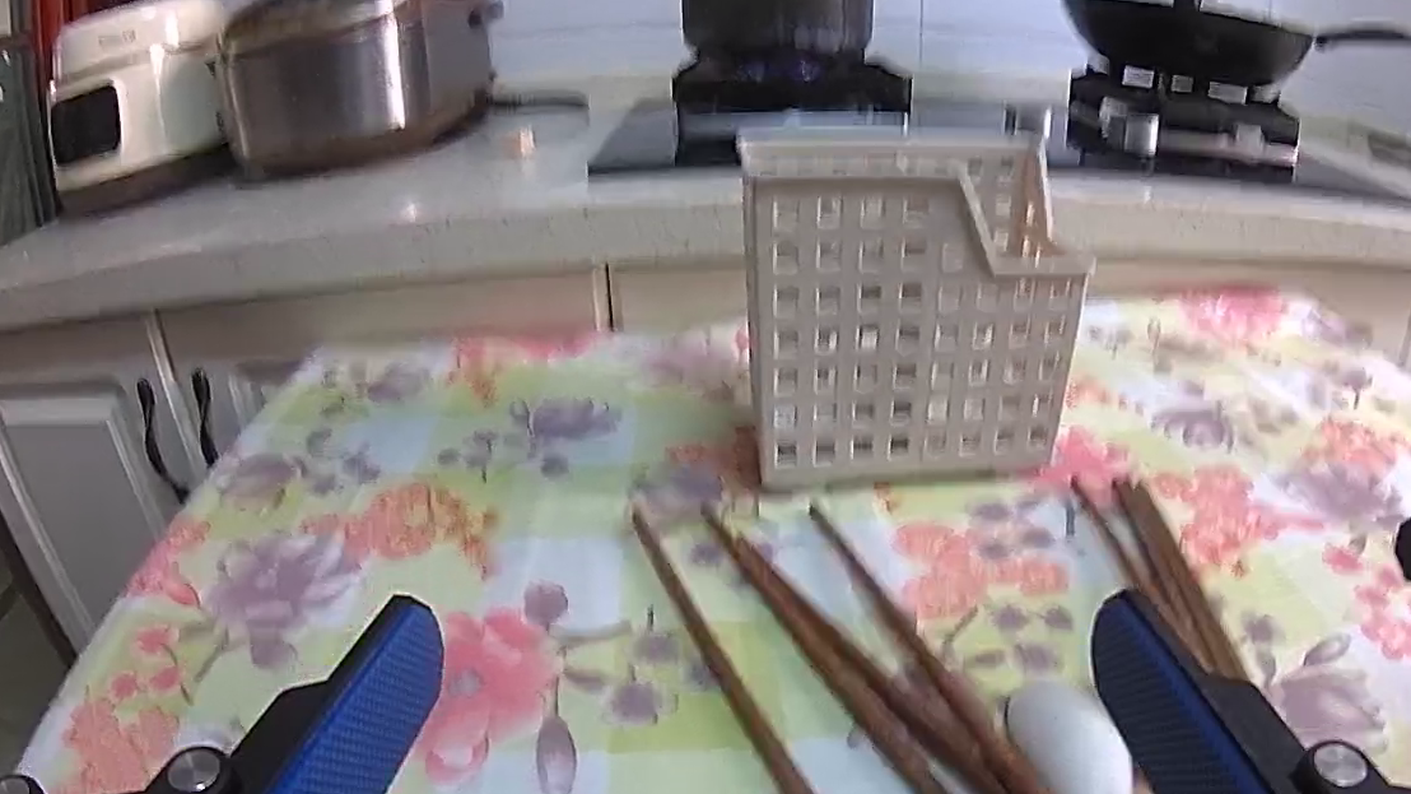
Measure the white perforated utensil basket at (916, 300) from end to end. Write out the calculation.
Physical span: about 16.3 cm
Endpoints: (912, 137), (930, 475)
Apparent span = sqrt((930 - 912)^2 + (475 - 137)^2) = 338 px
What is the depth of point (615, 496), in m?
0.357
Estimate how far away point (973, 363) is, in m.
0.334
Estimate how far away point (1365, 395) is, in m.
0.432
